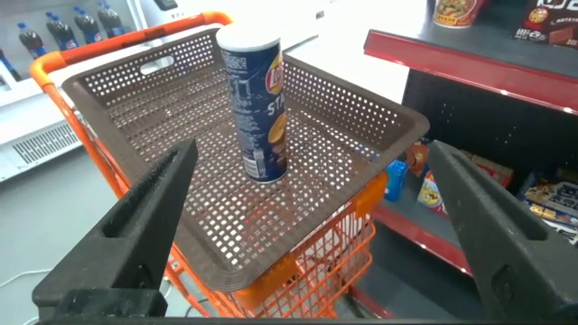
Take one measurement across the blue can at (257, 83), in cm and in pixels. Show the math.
True size ≈ 21.7 cm
Edge pixels: (245, 24), (277, 179)
Apparent size = √((277 − 245)² + (179 − 24)²) = 158 px
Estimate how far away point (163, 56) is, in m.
0.64
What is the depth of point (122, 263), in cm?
7.3
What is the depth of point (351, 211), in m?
0.42
